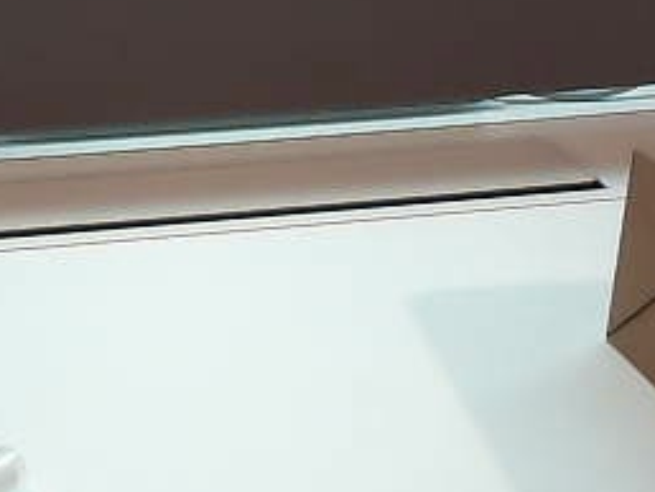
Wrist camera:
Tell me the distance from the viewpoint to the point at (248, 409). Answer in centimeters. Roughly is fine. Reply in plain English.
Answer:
About 48 cm.
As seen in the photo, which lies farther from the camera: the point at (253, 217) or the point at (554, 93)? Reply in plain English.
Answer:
The point at (554, 93) is further.
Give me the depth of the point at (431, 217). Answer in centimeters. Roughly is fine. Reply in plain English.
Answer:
I'd say 68 cm.
